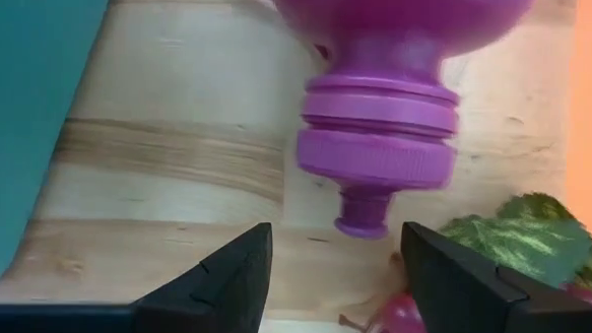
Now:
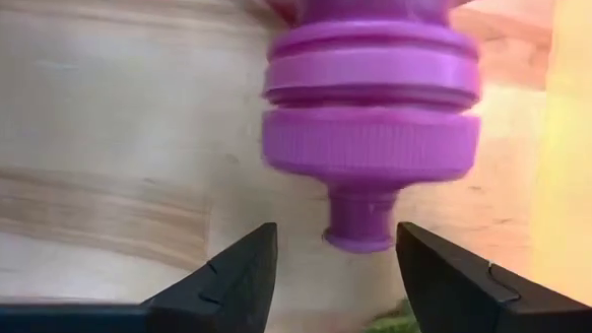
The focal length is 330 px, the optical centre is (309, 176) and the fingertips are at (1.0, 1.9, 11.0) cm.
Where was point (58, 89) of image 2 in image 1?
[168, 60]
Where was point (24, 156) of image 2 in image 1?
[145, 111]
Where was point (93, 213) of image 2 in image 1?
[198, 154]
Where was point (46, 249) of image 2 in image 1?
[164, 183]
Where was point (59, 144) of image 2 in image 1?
[170, 101]
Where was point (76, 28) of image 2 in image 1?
[181, 13]
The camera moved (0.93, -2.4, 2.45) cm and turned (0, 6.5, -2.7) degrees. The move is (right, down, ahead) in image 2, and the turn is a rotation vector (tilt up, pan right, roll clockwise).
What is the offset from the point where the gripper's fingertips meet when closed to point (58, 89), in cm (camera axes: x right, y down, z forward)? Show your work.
In image 1: (168, 60)
Lens distortion: small
With the camera's turn undone = (168, 60) rotated by (0, -6.5, 2.7) degrees = (127, 46)
Disparity in x = 127 - 58 = 69 px
Pixels from centre = 127 - 309 = -182 px
Depth = (focal length * move right - pixels from centre * move ahead) / disparity = (330 * 0.93 - (-182) * 2.45) / 69 = (306.9 - (-445.9)) / 69 = 752.8 / 69 = 10.9 cm
Right of the camera = (x - centre x) * depth / focal length = (58 - 309) * 10.9 / 330 = -8.3 cm
Down from the camera = (y - centre y) * depth / focal length = (89 - 176) * 10.9 / 330 = -2.9 cm
From the fingertips = (right, down, depth) - fingertips = (-8.3, -2.9, 10.9) - (1.0, 1.9, 11.0) = (-9.3, -4.8, -0.1) cm
Between the fingers? no
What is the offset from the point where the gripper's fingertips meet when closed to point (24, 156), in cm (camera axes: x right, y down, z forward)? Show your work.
In image 1: (145, 111)
Lens distortion: small
With the camera's turn undone = (145, 111) rotated by (0, -6.5, 2.7) degrees = (99, 98)
Disparity in x = 99 - 24 = 75 px
Pixels from centre = 99 - 309 = -210 px
Depth = (focal length * move right - pixels from centre * move ahead) / disparity = (330 * 0.93 - (-210) * 2.45) / 75 = (306.9 - (-514.5)) / 75 = 821.4 / 75 = 11.0 cm
Right of the camera = (x - centre x) * depth / focal length = (24 - 309) * 11.0 / 330 = -9.5 cm
Down from the camera = (y - centre y) * depth / focal length = (156 - 176) * 11.0 / 330 = -0.7 cm
From the fingertips = (right, down, depth) - fingertips = (-9.5, -0.7, 11.0) - (1.0, 1.9, 11.0) = (-10.5, -2.6, 0.0) cm
Between the fingers? no
